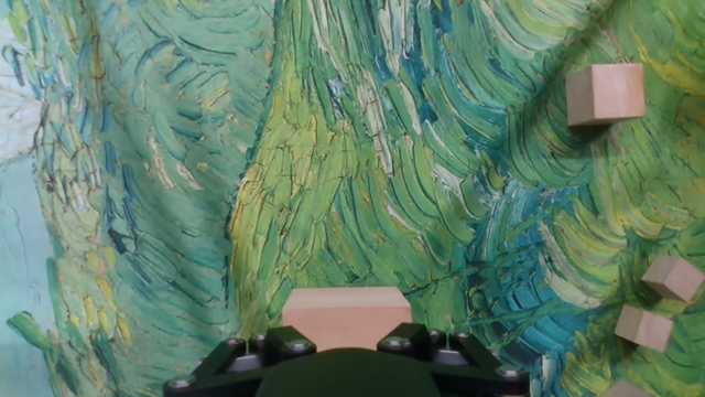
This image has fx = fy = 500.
From the image, the width of the small cube @ (644, 329) is estimated at 19 millimeters.
Seen from the camera, the smaller block @ (674, 279) lies at a depth of 299 millimeters.
